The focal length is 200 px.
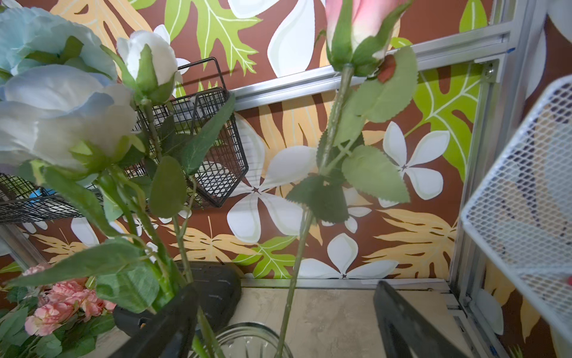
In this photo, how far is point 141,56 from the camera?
171mm

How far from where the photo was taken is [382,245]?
0.409 m

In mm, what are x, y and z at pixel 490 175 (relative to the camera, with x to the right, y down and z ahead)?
(125, -2, 122)

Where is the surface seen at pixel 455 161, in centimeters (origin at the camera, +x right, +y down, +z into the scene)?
(27.3, -2.5, 32.1)

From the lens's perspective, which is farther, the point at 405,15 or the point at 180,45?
the point at 180,45

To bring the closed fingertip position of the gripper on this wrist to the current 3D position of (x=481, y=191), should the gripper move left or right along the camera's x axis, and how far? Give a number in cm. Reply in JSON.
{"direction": "right", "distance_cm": 12.3}

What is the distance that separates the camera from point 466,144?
308 mm

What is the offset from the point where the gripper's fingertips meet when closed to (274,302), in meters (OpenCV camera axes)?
(-0.023, 0.195, 0.333)

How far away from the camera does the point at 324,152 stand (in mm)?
142

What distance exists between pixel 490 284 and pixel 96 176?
1.822 ft

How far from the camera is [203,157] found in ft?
0.479

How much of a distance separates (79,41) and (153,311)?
0.743ft

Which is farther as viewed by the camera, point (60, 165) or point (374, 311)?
point (374, 311)

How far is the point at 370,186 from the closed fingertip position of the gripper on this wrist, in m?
0.079

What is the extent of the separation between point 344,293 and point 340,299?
15 millimetres

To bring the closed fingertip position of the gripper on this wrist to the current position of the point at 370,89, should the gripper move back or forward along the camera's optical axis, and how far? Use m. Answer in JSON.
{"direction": "forward", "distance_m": 0.041}

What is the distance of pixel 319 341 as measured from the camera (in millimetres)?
348

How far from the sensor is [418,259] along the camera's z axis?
408mm

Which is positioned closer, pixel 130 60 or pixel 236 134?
pixel 130 60

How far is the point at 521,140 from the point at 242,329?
0.741 ft

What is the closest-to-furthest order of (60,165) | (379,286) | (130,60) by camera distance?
(379,286) → (60,165) → (130,60)

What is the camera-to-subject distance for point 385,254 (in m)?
0.417

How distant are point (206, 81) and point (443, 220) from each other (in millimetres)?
475

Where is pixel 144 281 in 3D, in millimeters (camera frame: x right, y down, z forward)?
(-106, 72, 151)

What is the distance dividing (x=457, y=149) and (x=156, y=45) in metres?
0.414

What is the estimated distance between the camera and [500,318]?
1.088ft

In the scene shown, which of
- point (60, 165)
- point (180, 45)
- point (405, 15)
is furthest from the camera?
point (180, 45)
